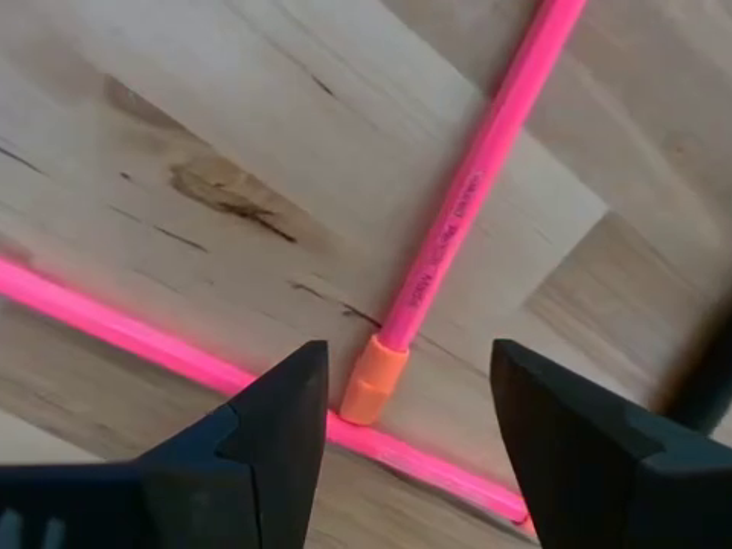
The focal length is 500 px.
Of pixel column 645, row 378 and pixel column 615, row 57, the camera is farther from pixel column 645, row 378.
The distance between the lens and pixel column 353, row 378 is 0.13 metres.
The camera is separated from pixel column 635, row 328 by 0.13 metres.
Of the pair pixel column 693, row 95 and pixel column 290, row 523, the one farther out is pixel column 693, row 95.
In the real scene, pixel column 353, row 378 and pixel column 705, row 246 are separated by 0.10 metres, point to point.
